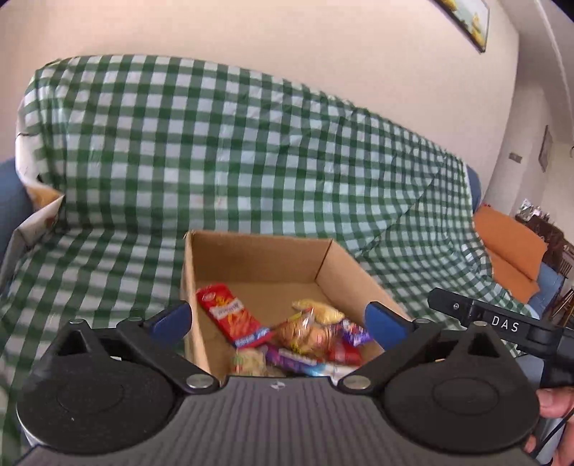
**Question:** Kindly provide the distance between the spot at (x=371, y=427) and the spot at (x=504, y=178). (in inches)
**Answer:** around 129.7 inches

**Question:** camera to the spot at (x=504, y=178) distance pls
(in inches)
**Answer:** around 82.8 inches

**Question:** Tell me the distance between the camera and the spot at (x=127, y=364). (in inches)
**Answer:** around 2.3 inches

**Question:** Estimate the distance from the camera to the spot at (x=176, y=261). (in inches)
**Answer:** around 20.9 inches

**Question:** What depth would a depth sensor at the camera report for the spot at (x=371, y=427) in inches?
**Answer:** around 1.7 inches

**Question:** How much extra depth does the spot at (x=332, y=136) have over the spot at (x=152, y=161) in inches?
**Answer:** around 7.5 inches

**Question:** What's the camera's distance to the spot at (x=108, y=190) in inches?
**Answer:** around 18.6 inches

